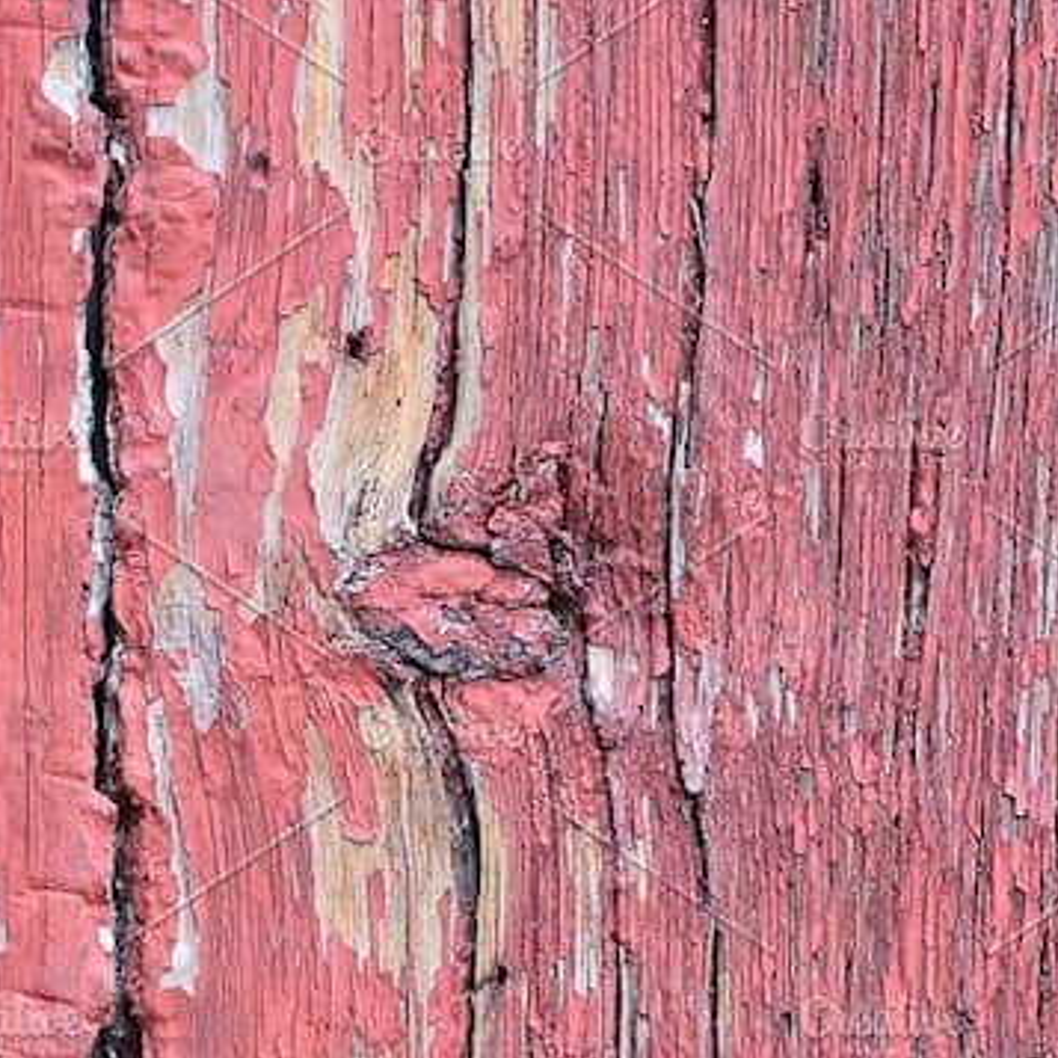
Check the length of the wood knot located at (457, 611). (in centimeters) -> Around 2.5 cm
